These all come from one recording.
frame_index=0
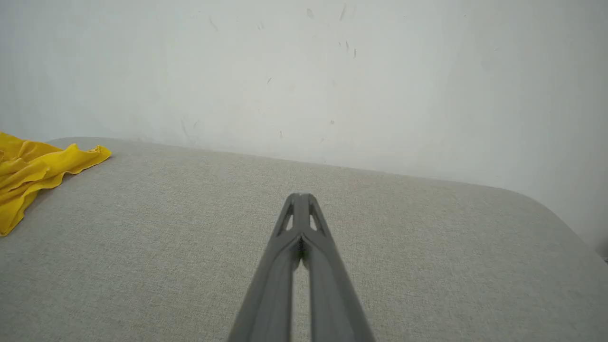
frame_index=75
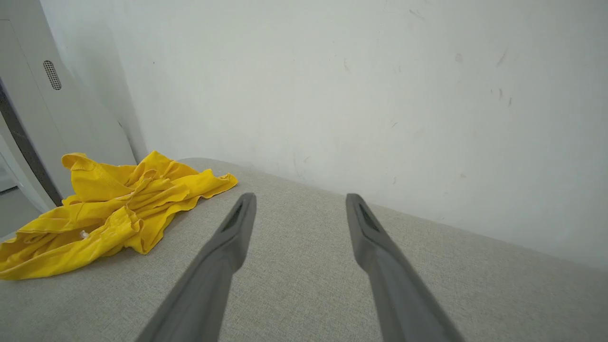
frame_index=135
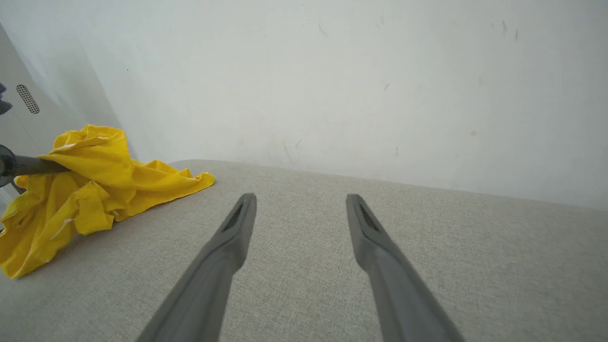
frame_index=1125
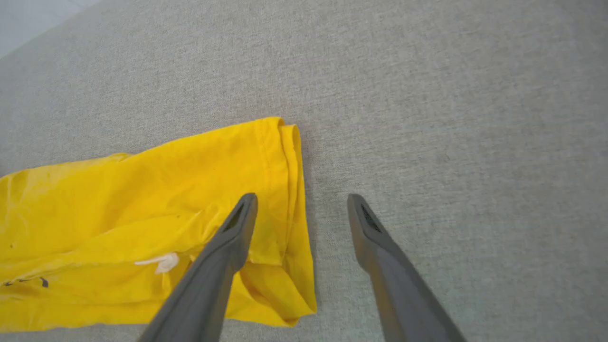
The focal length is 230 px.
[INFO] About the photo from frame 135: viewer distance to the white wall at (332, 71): 17.8 inches
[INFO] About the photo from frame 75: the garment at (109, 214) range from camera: 12.5 inches
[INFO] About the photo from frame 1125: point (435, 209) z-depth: 5.0 inches
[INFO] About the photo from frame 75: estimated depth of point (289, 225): 13.6 inches
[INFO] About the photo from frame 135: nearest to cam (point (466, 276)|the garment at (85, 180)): point (466, 276)
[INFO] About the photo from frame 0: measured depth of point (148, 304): 8.1 inches
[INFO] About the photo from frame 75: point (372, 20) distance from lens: 16.8 inches
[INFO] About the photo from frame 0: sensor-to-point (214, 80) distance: 21.2 inches
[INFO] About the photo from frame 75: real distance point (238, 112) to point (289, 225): 18.3 inches
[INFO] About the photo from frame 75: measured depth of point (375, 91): 18.8 inches
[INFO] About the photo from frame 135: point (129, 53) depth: 26.8 inches
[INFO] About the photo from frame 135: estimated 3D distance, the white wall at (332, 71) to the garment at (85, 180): 17.3 inches
